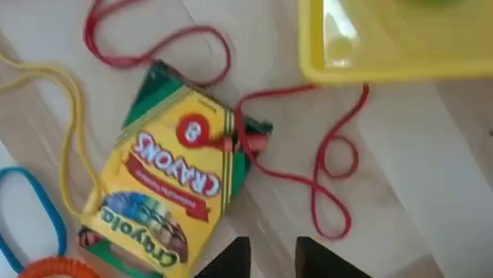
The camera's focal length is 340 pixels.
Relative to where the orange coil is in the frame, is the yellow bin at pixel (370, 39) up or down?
up
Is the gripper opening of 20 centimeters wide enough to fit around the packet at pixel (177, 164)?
yes
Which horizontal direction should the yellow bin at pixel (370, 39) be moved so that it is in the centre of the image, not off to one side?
left
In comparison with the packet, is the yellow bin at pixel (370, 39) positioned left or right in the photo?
right
